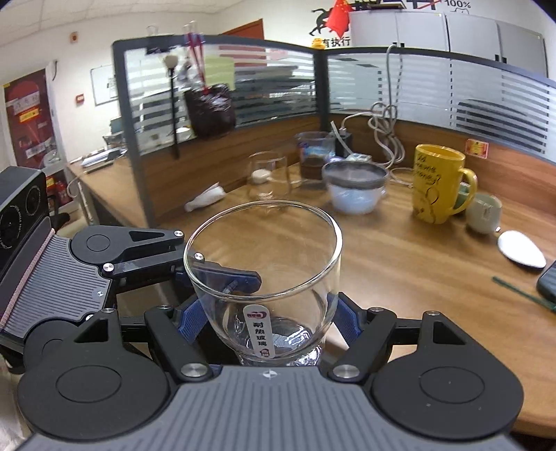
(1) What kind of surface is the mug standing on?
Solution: A brown wooden tabletop
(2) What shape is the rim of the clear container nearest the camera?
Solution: Its rim is round.
(3) Which sits in front relative to the camera, point (304, 98) or the yellow mug near (438, 184)?
Solution: The yellow mug near (438, 184).
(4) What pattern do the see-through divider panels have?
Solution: Horizontal stripes
